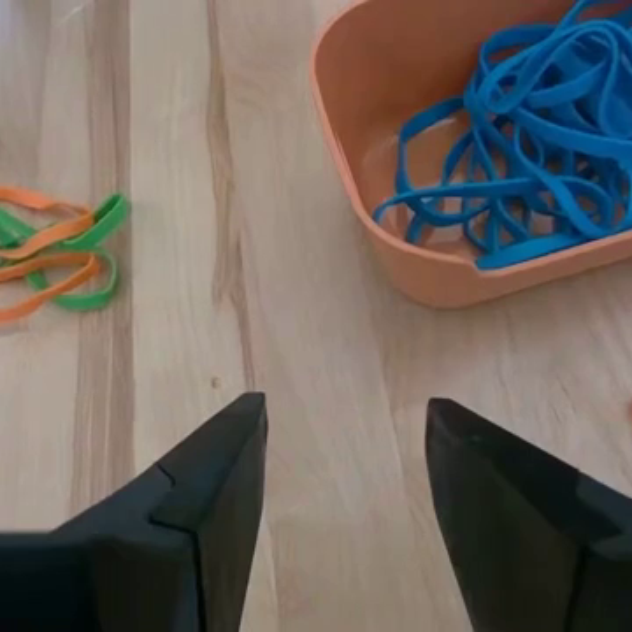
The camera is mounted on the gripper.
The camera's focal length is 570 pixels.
Input: Is the robot's tool lined up with the orange basket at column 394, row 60, allowing 50mm of error?
a) Yes
b) No
Output: b) No
Input: Still short of the orange basket after the jaws advance 100mm straight ahead?
a) Yes
b) No
Output: a) Yes
